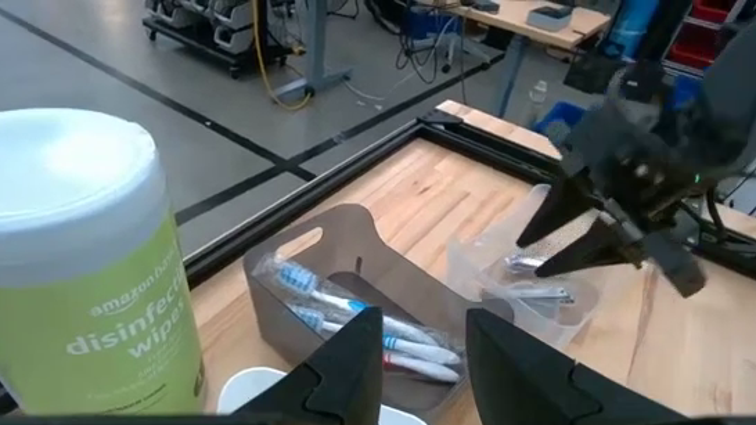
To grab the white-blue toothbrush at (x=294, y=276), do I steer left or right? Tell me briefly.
Hmm, left.

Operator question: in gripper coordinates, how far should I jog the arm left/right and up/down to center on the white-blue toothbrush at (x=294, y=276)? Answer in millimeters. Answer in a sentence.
It's 86 millimeters left and 86 millimeters down.

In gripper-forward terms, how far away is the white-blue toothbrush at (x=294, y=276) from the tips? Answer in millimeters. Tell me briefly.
240 millimeters in the pointing direction.

